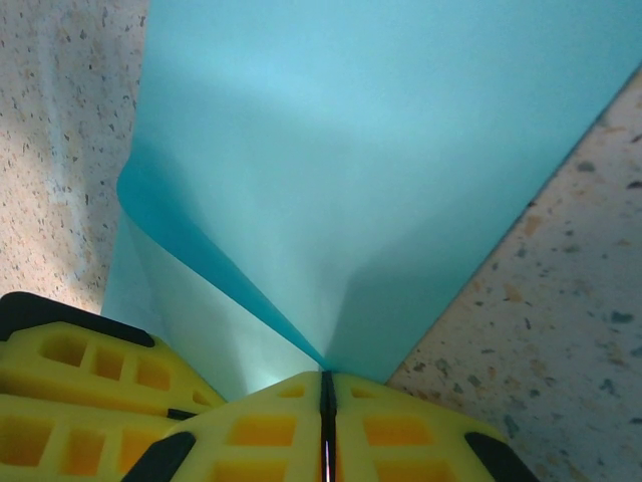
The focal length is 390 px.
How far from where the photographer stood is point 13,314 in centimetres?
9.7

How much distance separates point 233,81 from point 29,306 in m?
0.079

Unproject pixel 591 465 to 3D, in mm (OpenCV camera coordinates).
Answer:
(44, 36, 64)

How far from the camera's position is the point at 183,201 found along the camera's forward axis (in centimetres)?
10.6

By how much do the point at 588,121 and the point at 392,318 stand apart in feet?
0.152

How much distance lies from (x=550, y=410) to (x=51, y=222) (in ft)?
0.604

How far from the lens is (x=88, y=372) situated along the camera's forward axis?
0.096 m

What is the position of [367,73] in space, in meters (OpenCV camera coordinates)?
(0.008, -0.030, 0.068)

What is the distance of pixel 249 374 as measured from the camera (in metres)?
0.108

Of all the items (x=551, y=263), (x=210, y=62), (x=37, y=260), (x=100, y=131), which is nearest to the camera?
(x=551, y=263)

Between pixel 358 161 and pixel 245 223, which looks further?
pixel 245 223

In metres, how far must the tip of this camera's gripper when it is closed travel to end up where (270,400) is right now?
0.022

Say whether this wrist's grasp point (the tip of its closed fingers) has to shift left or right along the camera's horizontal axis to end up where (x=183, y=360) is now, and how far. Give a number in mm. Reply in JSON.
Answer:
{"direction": "left", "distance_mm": 44}

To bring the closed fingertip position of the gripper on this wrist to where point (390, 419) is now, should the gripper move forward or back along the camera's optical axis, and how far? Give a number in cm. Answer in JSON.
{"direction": "back", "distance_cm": 2.3}

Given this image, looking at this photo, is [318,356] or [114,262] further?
[114,262]

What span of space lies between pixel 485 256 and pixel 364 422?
35mm

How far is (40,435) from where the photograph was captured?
0.080m

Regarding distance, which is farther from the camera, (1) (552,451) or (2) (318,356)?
(2) (318,356)

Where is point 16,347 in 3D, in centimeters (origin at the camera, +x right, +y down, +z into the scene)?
(-7.1, 2.4, 9.0)

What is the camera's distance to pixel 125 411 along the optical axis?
3.63 inches

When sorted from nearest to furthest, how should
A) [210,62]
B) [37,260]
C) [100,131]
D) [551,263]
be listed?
[551,263] → [210,62] → [100,131] → [37,260]

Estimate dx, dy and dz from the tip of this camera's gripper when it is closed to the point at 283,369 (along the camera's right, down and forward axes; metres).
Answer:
(-0.011, -0.003, 0.007)

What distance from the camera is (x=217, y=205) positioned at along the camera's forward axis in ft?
0.323

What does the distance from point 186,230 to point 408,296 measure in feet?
0.214

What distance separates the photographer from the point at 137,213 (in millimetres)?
116

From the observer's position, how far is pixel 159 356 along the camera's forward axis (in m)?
0.115

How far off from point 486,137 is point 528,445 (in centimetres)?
5.4
